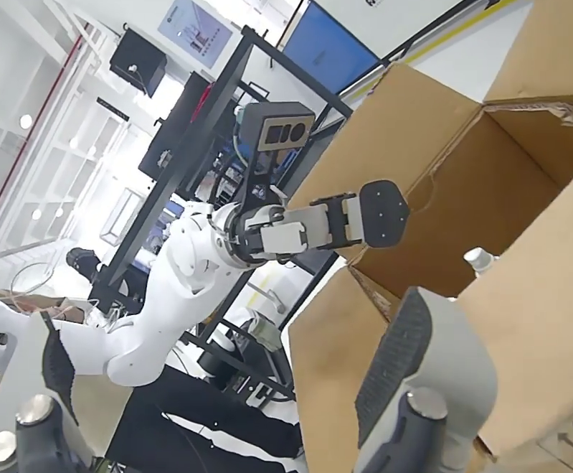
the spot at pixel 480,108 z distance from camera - 0.42 m
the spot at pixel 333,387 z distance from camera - 0.32 m
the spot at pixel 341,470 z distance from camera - 0.25 m
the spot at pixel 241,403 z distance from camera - 1.25 m
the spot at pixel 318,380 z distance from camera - 0.35 m
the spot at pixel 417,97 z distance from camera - 0.45 m
